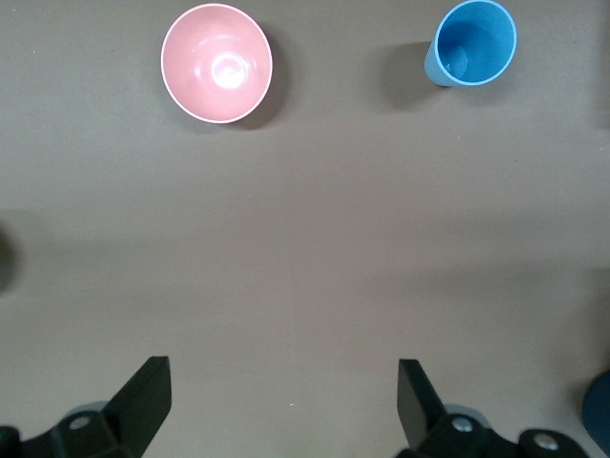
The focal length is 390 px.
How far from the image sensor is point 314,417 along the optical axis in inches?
24.26

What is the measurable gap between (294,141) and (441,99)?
202 millimetres

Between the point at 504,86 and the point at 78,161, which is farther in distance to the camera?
the point at 78,161

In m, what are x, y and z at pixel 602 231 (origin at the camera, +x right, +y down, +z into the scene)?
(0.412, 0.003, 0.522)

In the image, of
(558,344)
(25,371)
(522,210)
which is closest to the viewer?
(522,210)

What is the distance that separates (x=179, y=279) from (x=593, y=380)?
63.9cm

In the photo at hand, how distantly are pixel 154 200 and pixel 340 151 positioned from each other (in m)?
0.274

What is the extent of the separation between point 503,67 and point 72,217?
597 millimetres

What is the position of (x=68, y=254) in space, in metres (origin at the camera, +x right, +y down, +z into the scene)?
(-0.356, 0.038, 0.586)

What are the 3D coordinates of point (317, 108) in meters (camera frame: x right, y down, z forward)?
(0.017, -0.161, 0.515)

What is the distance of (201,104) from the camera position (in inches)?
19.60

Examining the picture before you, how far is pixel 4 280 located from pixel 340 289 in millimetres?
517

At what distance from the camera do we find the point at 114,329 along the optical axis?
1.993ft

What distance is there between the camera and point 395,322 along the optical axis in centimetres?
57.2

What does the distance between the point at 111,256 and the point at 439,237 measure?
0.481 m

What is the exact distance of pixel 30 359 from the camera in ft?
2.066

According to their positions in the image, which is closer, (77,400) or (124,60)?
(124,60)

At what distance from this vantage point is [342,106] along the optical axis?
0.512 m

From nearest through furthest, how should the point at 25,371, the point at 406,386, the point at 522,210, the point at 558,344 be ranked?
the point at 406,386 < the point at 522,210 < the point at 558,344 < the point at 25,371

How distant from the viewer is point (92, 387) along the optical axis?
0.633 m

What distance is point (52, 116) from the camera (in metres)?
0.544

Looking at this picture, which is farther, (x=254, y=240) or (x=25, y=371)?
(x=25, y=371)

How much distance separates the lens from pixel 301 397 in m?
0.610
